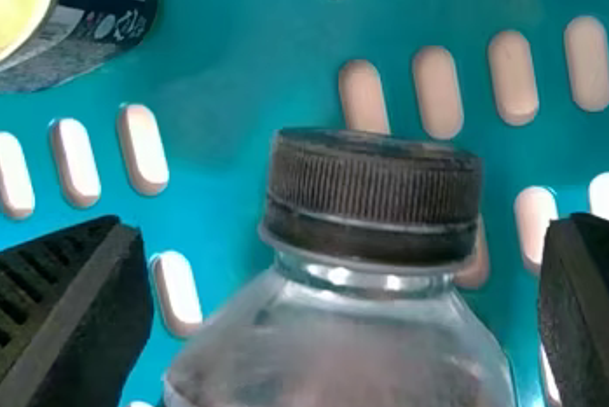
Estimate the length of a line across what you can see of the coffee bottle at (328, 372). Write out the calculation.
Real span: about 6.2 cm
Endpoints: (173, 361), (514, 387)
Span in the image = sqrt((514 - 173)^2 + (387 - 361)^2) = 342 px
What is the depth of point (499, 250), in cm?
16.7
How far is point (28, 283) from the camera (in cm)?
9.8
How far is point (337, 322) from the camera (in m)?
0.114
